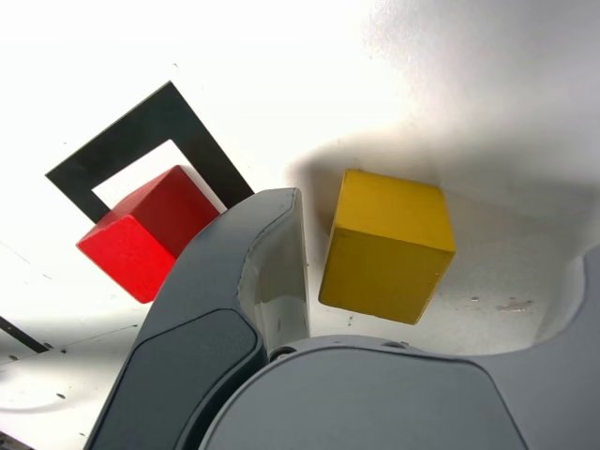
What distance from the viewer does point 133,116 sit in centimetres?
15.5

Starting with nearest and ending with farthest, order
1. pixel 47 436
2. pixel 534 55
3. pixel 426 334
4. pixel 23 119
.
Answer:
pixel 534 55
pixel 23 119
pixel 426 334
pixel 47 436

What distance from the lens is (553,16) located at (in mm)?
107

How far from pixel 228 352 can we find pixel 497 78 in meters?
0.118

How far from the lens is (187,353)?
67 mm

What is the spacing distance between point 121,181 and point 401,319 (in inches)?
5.66

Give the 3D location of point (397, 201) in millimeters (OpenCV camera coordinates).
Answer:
(37, -9, 135)

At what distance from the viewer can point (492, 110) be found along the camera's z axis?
0.125 m

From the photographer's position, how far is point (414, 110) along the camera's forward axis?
0.429ft

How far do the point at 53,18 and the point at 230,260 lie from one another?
4.90 inches

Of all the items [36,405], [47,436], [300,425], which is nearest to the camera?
[300,425]

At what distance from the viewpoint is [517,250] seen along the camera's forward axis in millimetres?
158

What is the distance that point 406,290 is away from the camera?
0.413ft

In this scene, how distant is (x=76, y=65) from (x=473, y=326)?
0.727 ft

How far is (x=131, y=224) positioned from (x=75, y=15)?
0.262 feet

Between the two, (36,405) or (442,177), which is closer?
(442,177)

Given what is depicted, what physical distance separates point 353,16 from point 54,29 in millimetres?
113

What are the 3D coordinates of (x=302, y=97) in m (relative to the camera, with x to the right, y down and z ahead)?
(0.002, -0.048, 0.136)

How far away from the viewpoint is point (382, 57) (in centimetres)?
12.2

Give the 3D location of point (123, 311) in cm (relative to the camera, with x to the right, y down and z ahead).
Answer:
(-12.0, 5.9, 25.1)

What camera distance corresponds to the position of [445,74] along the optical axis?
4.79 inches

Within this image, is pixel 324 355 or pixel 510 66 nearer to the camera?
pixel 324 355

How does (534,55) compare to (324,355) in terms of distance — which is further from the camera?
(534,55)
